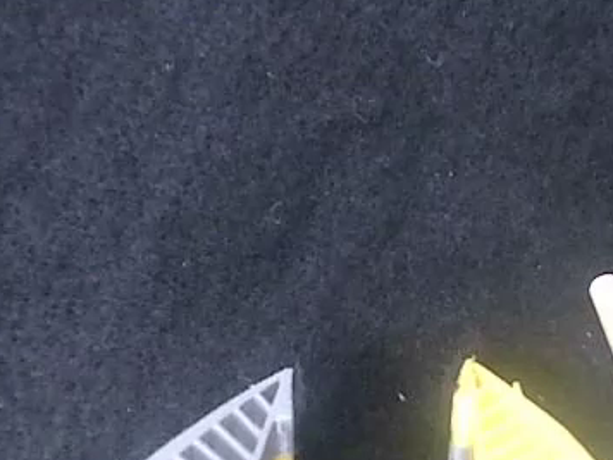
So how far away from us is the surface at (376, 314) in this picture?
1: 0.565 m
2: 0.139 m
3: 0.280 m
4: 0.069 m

2

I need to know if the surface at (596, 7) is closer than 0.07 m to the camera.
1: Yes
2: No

2

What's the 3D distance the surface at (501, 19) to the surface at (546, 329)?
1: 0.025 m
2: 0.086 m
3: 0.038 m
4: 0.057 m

4

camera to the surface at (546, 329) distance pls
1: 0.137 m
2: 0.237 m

1

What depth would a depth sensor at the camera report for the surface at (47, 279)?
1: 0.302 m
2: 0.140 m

2

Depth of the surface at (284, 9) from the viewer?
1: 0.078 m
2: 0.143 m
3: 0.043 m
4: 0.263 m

2

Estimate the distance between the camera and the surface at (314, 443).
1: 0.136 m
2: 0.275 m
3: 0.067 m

1

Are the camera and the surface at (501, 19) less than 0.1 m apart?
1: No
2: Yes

1

